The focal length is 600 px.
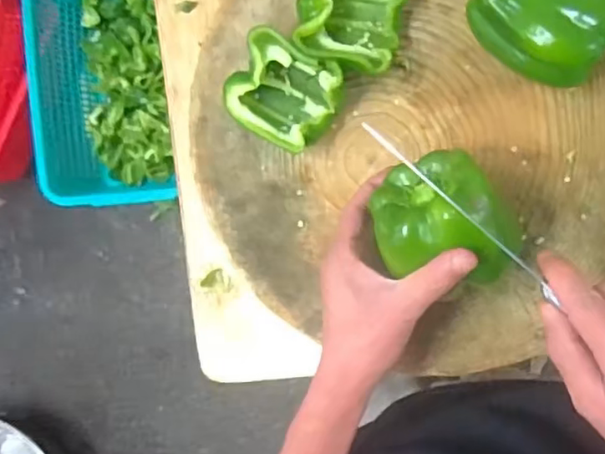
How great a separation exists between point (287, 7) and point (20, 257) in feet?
4.491

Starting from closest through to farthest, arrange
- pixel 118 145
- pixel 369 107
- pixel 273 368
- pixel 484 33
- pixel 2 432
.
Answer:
1. pixel 484 33
2. pixel 369 107
3. pixel 273 368
4. pixel 118 145
5. pixel 2 432

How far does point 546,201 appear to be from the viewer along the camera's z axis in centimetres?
45.3

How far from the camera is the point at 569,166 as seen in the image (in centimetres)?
44.9

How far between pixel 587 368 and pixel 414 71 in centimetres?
28.0

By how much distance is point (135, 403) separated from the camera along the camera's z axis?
1.631m

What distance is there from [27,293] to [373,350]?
147.0 cm

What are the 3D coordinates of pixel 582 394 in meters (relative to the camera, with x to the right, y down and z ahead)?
(0.161, 0.097, 0.321)

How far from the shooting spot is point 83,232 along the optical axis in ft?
5.274

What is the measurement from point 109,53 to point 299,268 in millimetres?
692

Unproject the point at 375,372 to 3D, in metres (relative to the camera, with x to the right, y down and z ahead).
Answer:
(0.051, 0.099, 0.401)

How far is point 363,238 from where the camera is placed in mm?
441

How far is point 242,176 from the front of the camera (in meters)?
0.528

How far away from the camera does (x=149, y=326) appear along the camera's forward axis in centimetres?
163.7

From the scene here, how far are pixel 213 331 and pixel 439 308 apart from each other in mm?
310

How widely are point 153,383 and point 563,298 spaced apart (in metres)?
1.471

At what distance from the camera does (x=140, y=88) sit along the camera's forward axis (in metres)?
1.035

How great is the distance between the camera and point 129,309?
1.627 meters

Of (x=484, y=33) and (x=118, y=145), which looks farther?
(x=118, y=145)

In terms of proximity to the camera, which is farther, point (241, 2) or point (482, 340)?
point (241, 2)

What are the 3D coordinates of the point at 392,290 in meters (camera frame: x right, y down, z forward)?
(0.061, 0.043, 0.397)

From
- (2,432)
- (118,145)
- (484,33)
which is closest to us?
(484,33)
